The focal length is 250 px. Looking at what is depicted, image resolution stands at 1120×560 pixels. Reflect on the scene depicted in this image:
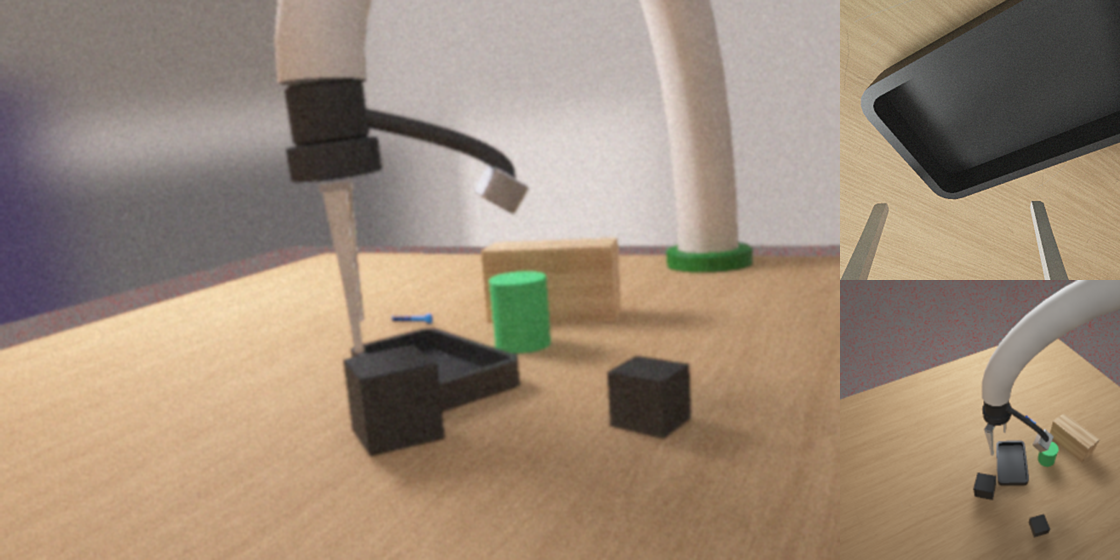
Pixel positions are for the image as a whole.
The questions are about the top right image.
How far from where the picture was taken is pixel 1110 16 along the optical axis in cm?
10.6

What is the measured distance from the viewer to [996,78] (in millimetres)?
123

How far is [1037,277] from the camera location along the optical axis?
24.4 centimetres

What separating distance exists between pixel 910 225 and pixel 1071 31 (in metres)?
0.17

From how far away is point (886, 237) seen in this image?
20.8cm

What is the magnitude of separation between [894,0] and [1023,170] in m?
0.10

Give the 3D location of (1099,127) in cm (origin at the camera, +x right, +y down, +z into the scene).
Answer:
(6.1, -0.6, 13.1)

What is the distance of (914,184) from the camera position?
0.562 feet

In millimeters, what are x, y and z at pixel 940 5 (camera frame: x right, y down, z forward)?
(-17, -57, 107)

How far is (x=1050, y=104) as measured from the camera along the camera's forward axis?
131mm

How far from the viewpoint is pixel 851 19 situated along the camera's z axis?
4.36 inches

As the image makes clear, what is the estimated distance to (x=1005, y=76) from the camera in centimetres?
12.3

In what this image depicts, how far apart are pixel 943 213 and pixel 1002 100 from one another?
0.10 metres
